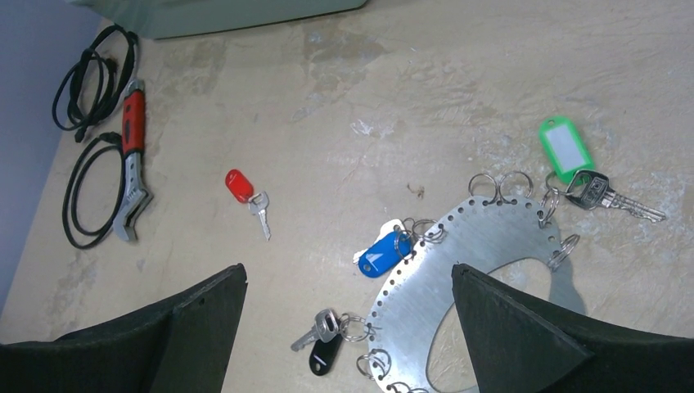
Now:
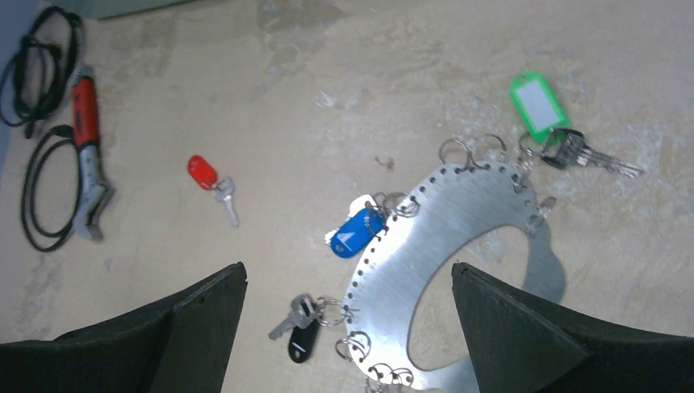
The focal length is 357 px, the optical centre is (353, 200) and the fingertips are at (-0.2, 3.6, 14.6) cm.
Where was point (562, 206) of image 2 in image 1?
[585, 244]
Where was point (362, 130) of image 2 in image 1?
[395, 158]
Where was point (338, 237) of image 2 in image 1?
[366, 257]
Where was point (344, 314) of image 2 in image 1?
[367, 332]
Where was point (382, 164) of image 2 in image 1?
[413, 192]
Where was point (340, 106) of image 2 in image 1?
[376, 134]
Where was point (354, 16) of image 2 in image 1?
[395, 53]
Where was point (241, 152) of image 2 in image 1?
[278, 170]
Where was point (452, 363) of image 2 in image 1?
[471, 387]
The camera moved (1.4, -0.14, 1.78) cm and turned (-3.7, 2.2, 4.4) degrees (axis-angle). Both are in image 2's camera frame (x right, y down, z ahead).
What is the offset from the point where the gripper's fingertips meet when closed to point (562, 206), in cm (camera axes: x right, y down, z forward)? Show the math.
Match in image 1: (585, 244)
Lens distortion: small
Corrected for the turn = (585, 244) rotated by (3.7, -2.2, -4.4) degrees = (567, 203)
Disparity in x = 567 - 562 = 5 px, too small to triangulate
Depth ≈ 21.6 cm
Right of the camera ≈ 12.8 cm
Down from the camera ≈ 0.3 cm
Offset = (right, down, depth) - fingertips = (12.8, 0.3, 21.6) - (-0.2, 3.6, 14.6) = (13.0, -3.3, 7.0) cm
Is that point where the fingertips would close? no
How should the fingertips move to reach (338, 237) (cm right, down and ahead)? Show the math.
Match in image 1: (366, 257)
Lens distortion: small
Corrected for the turn = (366, 257) rotated by (3.7, -2.2, -4.4) degrees = (356, 233)
Disparity in x = 356 - 338 = 18 px
Pixels from centre = 356 - 353 = 3 px
Depth = (focal length · move right - pixels from centre · move ahead) / disparity = (357 · 1.4 - 3 · 1.78) / 18 = (499.8 - 5.34) / 18 = 494.46 / 18 = 27.5 cm
Right of the camera = (x - centre x) · depth / focal length = (338 - 353) · 27.5 / 357 = -1.2 cm
Down from the camera = (y - centre y) · depth / focal length = (237 - 200) · 27.5 / 357 = 2.9 cm
Offset = (right, down, depth) - fingertips = (-1.2, 2.9, 27.5) - (-0.2, 3.6, 14.6) = (-1.0, -0.7, 12.9) cm
Is that point where the fingertips would close? no
